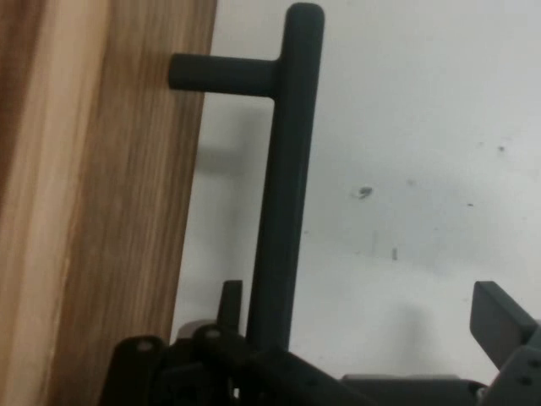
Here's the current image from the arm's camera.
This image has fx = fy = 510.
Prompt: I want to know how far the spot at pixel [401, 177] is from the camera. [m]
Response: about 0.246 meters

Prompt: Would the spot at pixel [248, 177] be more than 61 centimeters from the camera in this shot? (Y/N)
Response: N

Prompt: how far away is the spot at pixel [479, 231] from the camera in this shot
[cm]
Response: about 23.9 centimeters

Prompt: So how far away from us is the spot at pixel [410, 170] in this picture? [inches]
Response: about 9.7 inches

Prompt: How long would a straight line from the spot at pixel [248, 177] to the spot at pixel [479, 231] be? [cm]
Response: about 11.2 centimeters

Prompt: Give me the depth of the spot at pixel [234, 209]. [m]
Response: about 0.252 meters

